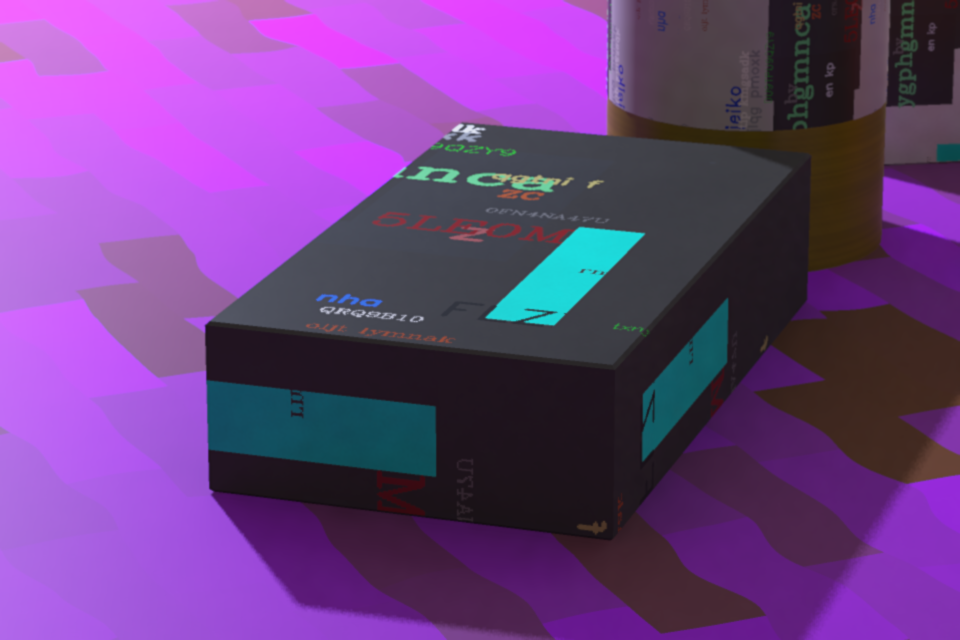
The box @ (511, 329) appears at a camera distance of 831 mm.
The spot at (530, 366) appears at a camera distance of 814 mm.
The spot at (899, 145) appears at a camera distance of 1097 mm.
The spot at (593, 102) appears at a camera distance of 1166 mm.
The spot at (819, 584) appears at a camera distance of 798 mm.
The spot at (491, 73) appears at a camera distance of 1200 mm.
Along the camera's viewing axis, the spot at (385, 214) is 914 mm out.
